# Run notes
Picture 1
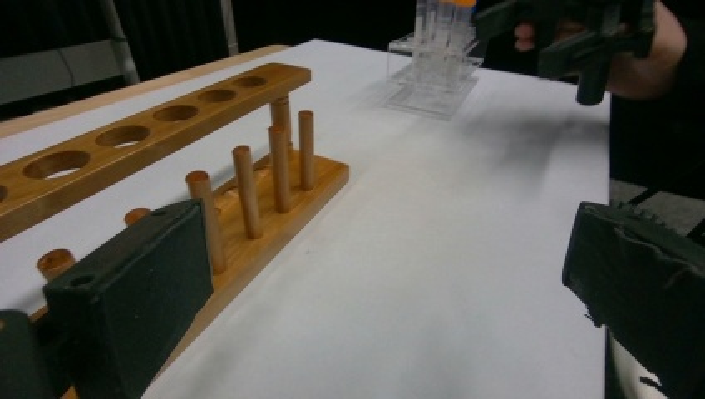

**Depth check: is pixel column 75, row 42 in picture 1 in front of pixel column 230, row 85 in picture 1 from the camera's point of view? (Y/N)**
N.

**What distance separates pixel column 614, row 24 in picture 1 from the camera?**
25.7 cm.

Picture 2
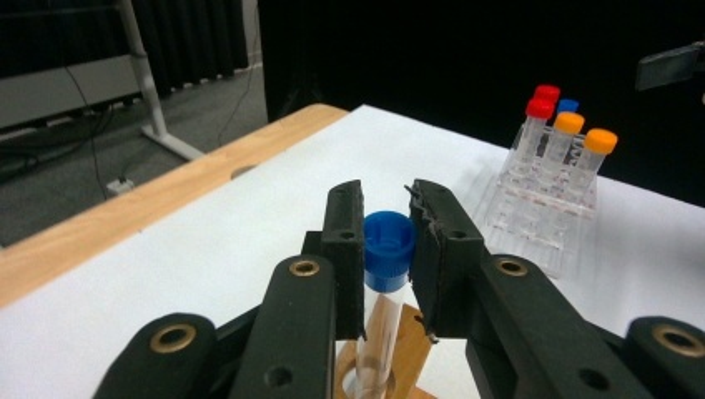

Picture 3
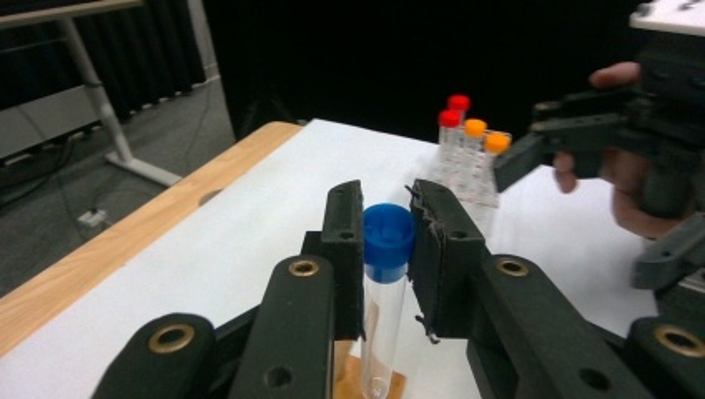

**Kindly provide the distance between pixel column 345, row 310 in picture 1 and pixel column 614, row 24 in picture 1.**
It comes to 27.5 cm.

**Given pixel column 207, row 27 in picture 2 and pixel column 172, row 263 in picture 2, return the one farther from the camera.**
I'd go with pixel column 207, row 27 in picture 2.

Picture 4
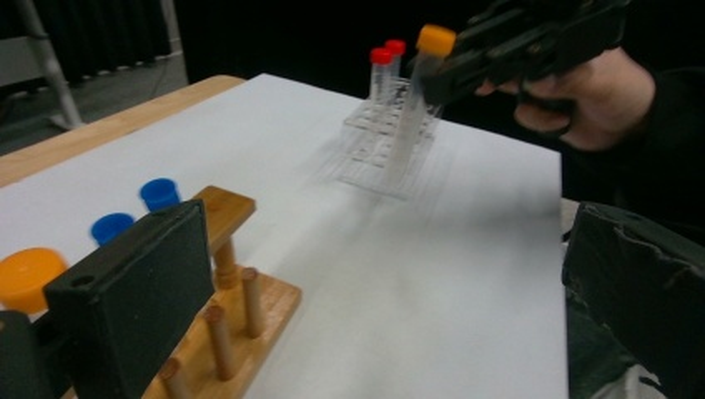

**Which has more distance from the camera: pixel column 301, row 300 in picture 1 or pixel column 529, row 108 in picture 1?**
Probably pixel column 529, row 108 in picture 1.

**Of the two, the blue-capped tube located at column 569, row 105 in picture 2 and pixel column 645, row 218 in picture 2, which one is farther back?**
Pixel column 645, row 218 in picture 2 lies farther out.

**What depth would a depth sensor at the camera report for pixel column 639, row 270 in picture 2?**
Its depth is about 33.5 cm.

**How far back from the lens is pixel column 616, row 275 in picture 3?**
The depth is 36.7 cm.

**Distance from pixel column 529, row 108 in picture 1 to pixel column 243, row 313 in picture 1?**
It comes to 40.6 cm.

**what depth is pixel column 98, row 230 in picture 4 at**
Somewhere near 14.4 cm.

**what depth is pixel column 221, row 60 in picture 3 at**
Looks like 143.9 cm.

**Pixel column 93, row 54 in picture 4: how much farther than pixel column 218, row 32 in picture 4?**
63.9 cm.

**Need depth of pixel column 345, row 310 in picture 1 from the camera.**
That's 19.4 cm.

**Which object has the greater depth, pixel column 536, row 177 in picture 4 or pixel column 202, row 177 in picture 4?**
Pixel column 536, row 177 in picture 4, it's more distant.

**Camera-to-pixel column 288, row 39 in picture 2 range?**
Looks like 137.9 cm.

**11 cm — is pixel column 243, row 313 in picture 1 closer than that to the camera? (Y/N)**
N.

